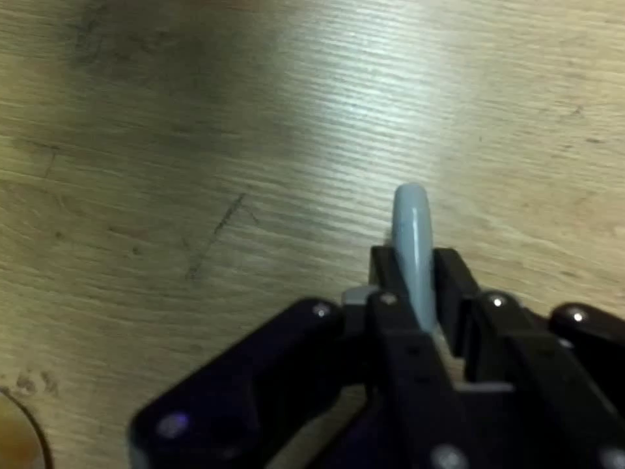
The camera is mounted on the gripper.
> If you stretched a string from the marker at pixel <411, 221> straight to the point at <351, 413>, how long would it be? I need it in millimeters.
My estimate is 81 mm.
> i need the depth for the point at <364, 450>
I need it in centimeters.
Close to 8.1 cm.
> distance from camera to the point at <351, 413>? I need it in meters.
That's 0.191 m.
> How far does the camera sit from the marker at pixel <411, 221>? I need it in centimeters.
About 17.1 cm from the camera.
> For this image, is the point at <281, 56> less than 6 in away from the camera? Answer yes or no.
no
